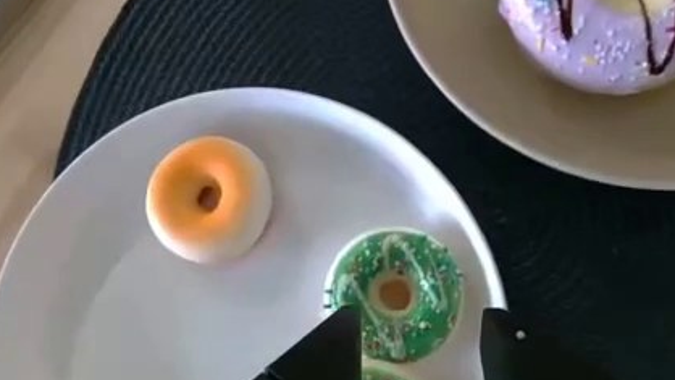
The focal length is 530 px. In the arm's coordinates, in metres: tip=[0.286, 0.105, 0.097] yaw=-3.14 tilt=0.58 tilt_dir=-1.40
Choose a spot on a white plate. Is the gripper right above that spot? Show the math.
White plate: pixel (105, 320)
Where the gripper would land: (437, 347)
Offset right in the image ≈ -0.138 m
Offset up in the image ≈ 0.011 m
Image right, in the arm's axes = (cos(yaw), sin(yaw)) = (cos(-3.14), sin(-3.14)) = (-1.000, -0.002)
Image up, in the arm's axes = (-sin(yaw), cos(yaw)) = (0.002, -1.000)
Move = offset right × image right + offset up × image up = -0.138 × (-1.000, -0.002) + 0.011 × (0.002, -1.000) = (0.138, -0.011) m
Goal = tip + move = (0.286, 0.105) + (0.138, -0.011) = (0.424, 0.094) m
Distance to move = √(0.138² + (-0.011)²) = 0.138 m
Lined up (within 0.02 m)? 0.138 ≥ 0.02, so no
